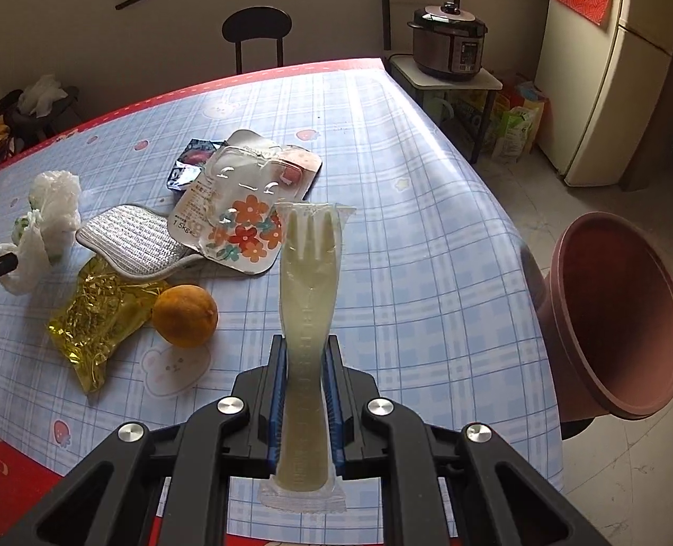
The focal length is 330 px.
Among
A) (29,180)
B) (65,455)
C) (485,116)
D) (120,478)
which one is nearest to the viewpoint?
(120,478)

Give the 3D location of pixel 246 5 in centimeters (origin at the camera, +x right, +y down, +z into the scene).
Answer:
(-31.6, -103.8, 90.8)

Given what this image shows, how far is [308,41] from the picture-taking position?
1.113m

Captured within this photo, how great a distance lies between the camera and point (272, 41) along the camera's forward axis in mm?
1077

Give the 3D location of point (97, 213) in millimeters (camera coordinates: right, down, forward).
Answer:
(-316, -78, 344)

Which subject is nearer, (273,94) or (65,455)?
(65,455)

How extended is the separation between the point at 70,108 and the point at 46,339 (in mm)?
1314

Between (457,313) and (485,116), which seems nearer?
(457,313)

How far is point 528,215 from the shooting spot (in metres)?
1.203

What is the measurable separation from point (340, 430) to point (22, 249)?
0.350m

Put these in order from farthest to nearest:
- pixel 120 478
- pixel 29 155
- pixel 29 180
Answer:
pixel 29 155, pixel 29 180, pixel 120 478

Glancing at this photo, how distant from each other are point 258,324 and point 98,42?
144.1 cm

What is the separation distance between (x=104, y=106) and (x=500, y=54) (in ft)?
6.407

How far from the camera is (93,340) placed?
0.758 feet

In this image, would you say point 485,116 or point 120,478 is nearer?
point 120,478

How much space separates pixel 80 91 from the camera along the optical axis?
95.2cm

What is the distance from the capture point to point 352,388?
0.093 meters

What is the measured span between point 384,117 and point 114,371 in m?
0.411

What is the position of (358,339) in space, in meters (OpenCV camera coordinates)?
(0.017, 0.050, 0.240)

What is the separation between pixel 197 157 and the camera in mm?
334

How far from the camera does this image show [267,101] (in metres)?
0.433

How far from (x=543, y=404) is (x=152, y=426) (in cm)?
29.0

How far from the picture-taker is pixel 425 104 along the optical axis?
1194 millimetres
